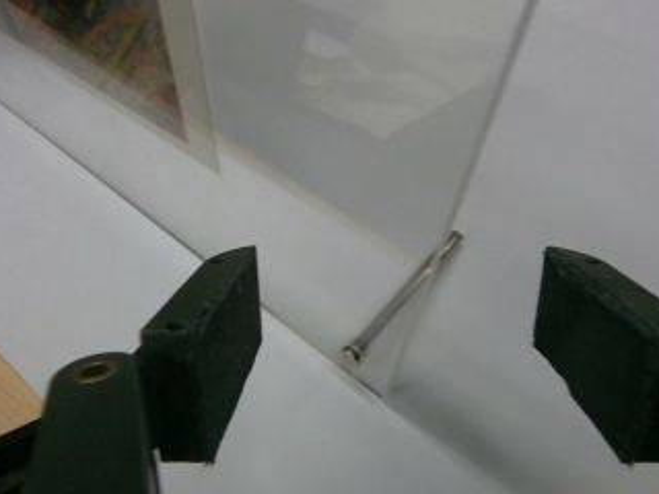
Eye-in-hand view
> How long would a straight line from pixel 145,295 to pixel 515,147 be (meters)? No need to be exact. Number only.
0.17
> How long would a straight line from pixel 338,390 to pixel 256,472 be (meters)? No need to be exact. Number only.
0.04
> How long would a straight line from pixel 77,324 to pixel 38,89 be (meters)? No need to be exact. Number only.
0.15
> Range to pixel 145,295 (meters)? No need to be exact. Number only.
0.17
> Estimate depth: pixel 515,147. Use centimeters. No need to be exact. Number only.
20
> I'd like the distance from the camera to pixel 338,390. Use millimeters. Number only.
150
